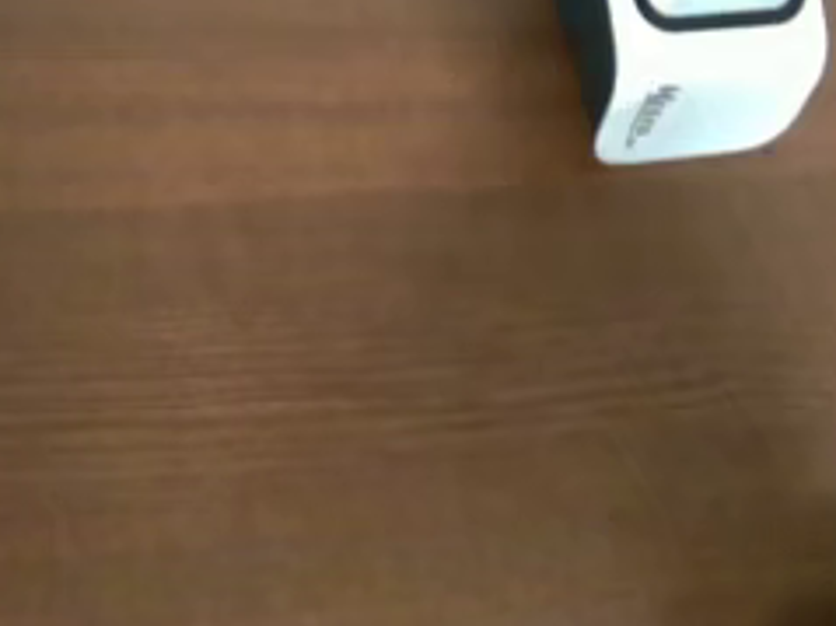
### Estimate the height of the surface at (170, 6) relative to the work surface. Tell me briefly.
It's 0.0 centimeters up.

